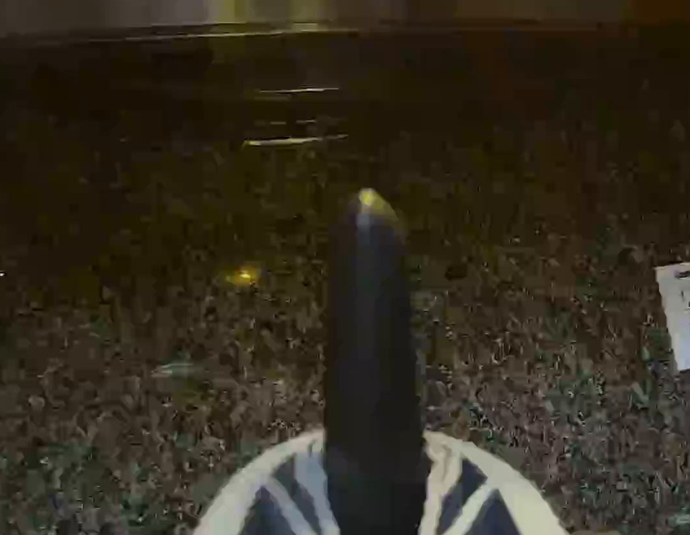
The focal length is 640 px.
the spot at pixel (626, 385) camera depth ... 61.6 cm.
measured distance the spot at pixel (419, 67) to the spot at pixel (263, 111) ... 15.9 cm.
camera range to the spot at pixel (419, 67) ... 60.6 cm.
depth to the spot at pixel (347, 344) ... 10.8 cm.
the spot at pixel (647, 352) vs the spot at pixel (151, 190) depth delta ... 8.8 cm.
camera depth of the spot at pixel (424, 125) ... 61.4 cm.
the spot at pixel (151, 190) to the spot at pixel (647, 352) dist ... 51.2 cm.
